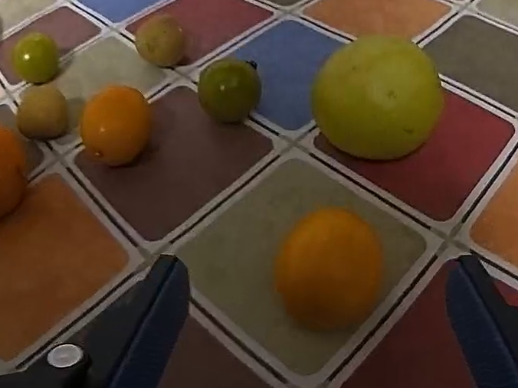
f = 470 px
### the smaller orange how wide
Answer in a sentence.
I'd estimate 0.036 metres.

